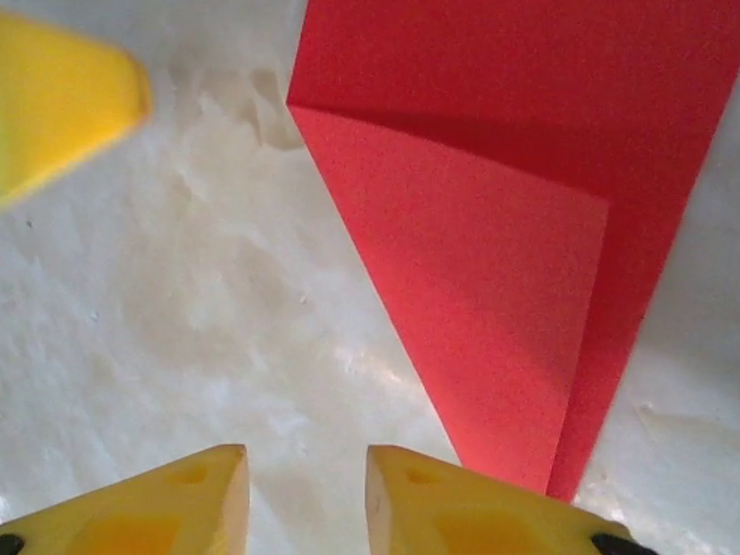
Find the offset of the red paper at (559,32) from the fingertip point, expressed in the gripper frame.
Move 5.1 cm right, 6.1 cm up and 5.6 cm forward.

